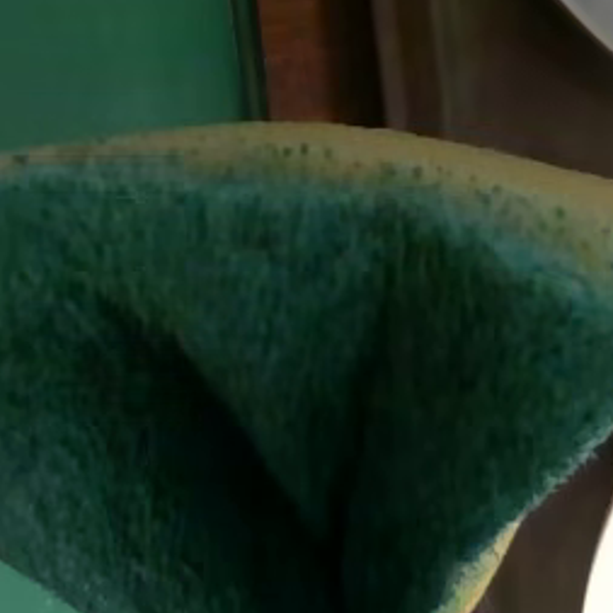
Input: How much is the width of the green sponge at [267, 345] in cm?
Output: ~5.0cm
Input: Estimate depth: the green sponge at [267, 345]. (in cm)
Output: ~6.6cm
Input: How far apart, point to point, are the dark tray at [502, 81] and the green sponge at [267, 345] in cm?
Output: ~13.7cm
